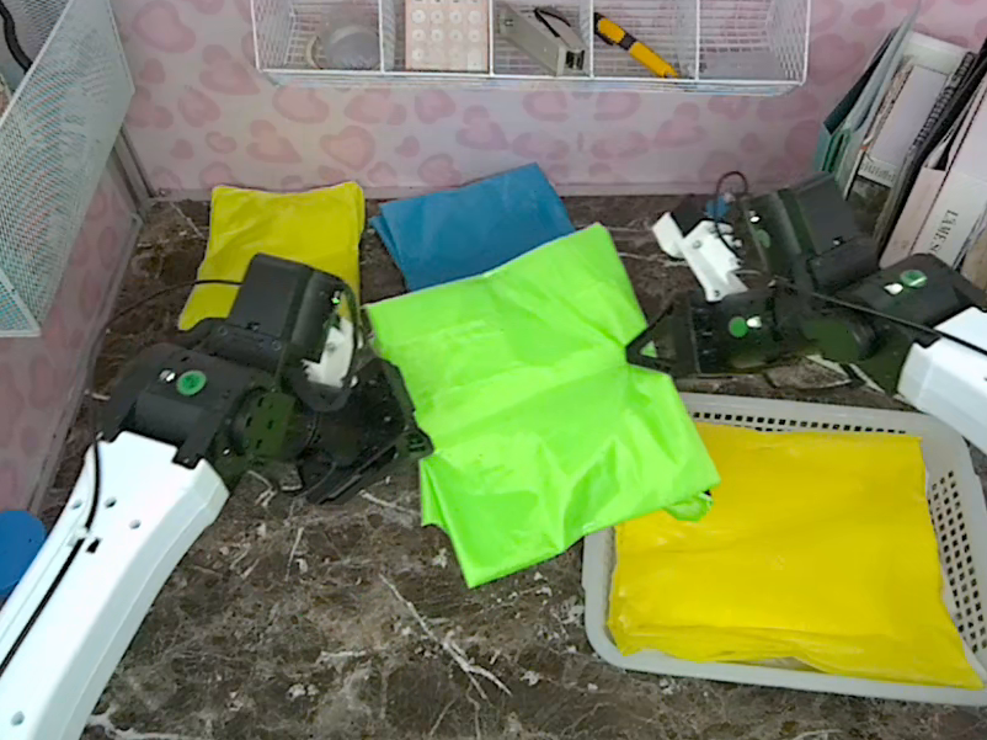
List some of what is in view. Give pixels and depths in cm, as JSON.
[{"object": "yellow black utility knife", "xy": [609, 28], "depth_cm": 101.1}, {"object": "grey stapler", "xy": [556, 46], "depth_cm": 90.8}]
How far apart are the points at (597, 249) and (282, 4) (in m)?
0.48
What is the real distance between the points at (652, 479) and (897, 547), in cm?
25.6
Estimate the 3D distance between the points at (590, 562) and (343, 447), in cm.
29.4
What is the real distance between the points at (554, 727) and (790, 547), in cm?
26.4
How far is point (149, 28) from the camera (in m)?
1.09
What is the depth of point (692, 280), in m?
0.72
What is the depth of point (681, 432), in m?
0.75
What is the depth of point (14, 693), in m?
0.41
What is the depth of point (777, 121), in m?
1.19
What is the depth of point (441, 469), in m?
0.73
